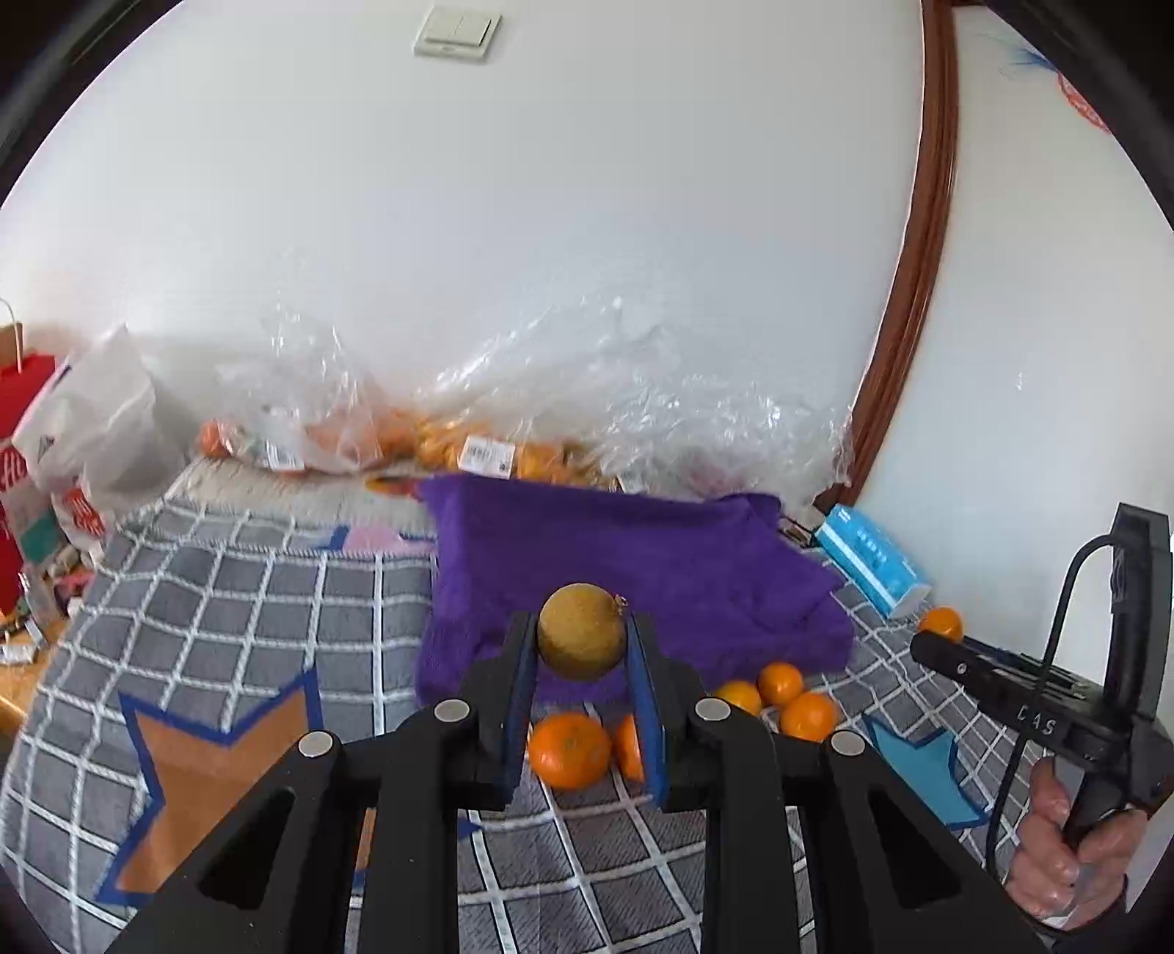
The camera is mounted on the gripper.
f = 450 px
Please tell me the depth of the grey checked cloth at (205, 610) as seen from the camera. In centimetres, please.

Maybe 21.0 centimetres.

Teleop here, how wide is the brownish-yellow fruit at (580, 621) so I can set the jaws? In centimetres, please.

roughly 2.1 centimetres

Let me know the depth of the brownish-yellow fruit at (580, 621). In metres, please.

That's 0.110 metres.

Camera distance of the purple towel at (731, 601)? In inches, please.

14.9 inches, roughly.

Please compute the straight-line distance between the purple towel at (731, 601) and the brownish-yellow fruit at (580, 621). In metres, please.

Roughly 0.304 metres.

